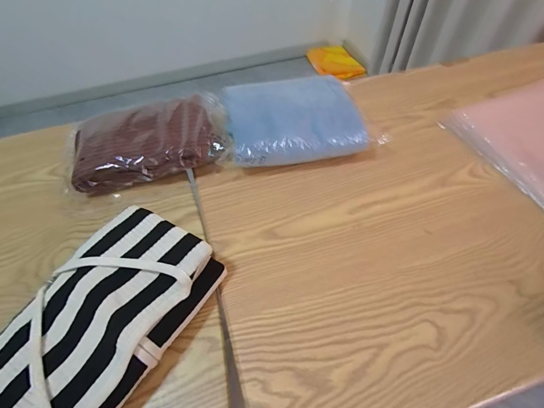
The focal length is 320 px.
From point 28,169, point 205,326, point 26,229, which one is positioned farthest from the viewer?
point 28,169

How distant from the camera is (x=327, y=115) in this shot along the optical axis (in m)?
0.51

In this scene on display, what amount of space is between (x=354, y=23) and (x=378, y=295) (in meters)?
2.10

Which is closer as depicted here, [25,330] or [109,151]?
[25,330]

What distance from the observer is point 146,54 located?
1.75m

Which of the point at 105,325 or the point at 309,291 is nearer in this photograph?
the point at 105,325

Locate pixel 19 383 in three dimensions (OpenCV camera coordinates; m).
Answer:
(-0.249, 0.177, 0.315)

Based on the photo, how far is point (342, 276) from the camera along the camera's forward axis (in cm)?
43.0

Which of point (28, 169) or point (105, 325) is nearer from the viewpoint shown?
point (105, 325)

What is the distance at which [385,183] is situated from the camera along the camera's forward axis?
0.52m

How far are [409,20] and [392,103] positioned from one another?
985mm

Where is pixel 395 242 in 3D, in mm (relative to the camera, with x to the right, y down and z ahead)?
(177, 54, 456)

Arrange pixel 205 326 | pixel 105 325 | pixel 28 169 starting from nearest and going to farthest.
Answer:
1. pixel 105 325
2. pixel 205 326
3. pixel 28 169

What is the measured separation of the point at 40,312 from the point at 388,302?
16.33 inches

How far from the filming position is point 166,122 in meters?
0.53

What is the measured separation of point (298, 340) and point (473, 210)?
337 mm

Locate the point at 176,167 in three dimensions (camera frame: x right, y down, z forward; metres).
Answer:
(-0.155, -0.059, 0.516)

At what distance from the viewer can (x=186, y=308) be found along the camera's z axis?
376 mm

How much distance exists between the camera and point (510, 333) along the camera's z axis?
1.269 ft

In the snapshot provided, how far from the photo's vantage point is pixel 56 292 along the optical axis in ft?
1.23

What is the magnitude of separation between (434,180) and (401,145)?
0.294 ft

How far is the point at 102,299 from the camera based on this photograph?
35.7cm

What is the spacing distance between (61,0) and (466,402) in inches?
66.68
